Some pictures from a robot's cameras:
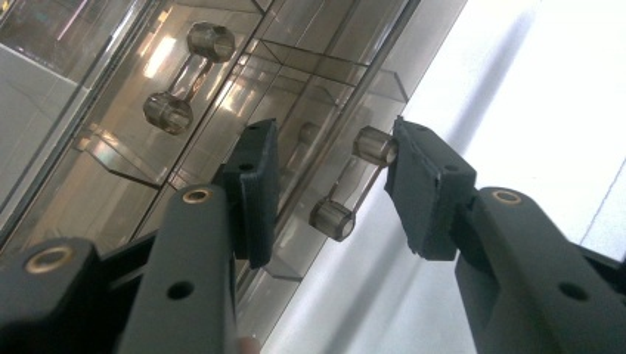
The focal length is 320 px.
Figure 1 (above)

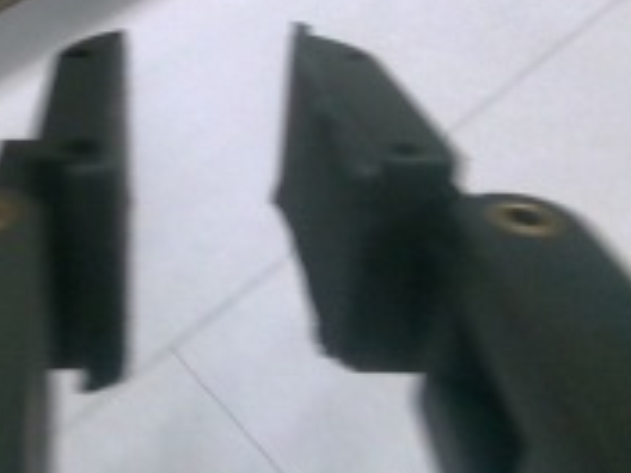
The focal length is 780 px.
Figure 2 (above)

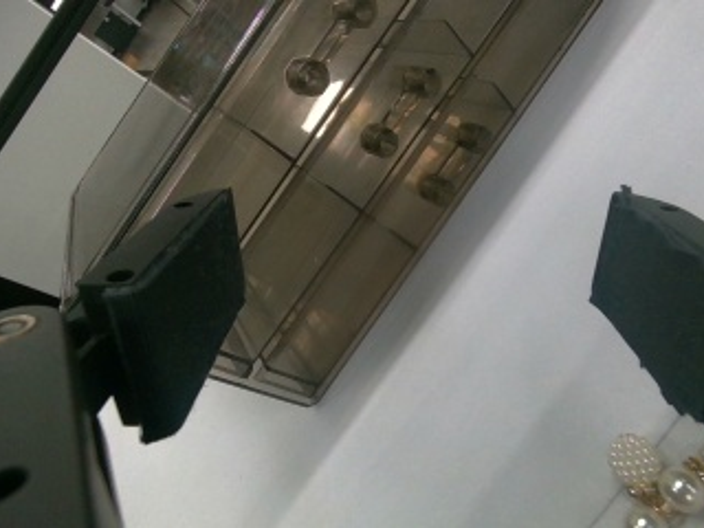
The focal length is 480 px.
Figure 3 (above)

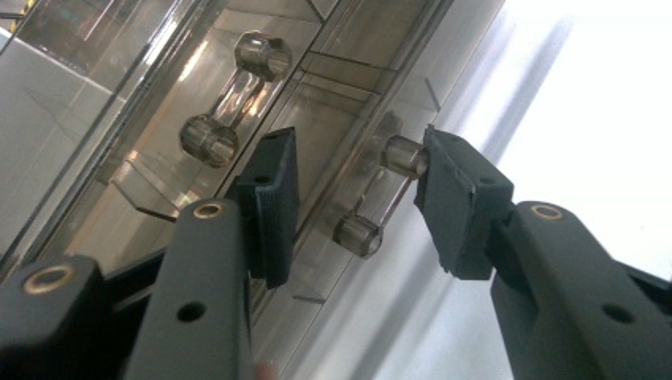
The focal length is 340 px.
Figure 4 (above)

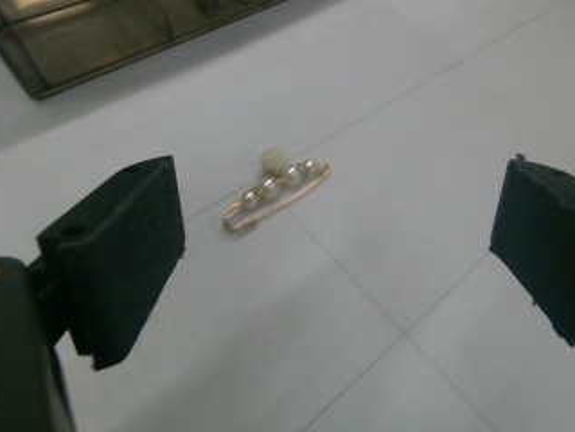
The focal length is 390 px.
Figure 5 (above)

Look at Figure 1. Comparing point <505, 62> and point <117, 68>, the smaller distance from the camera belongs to point <117, 68>.
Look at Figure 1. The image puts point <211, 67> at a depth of 99 millimeters.
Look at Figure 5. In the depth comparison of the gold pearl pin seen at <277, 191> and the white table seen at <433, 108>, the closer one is the gold pearl pin.
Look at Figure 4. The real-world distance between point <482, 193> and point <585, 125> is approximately 80 millimeters.
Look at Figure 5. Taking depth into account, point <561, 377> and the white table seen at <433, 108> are 146 millimeters apart.
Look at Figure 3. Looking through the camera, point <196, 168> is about 145 millimeters away.
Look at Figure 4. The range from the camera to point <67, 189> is 69 millimeters.
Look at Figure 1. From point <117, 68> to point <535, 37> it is 161 millimeters.
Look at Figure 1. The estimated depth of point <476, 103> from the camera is 141 millimeters.
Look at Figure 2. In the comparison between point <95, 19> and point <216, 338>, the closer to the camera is point <216, 338>.
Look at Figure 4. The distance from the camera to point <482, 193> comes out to 77 millimeters.
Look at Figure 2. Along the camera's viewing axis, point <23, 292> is 65 millimeters out.
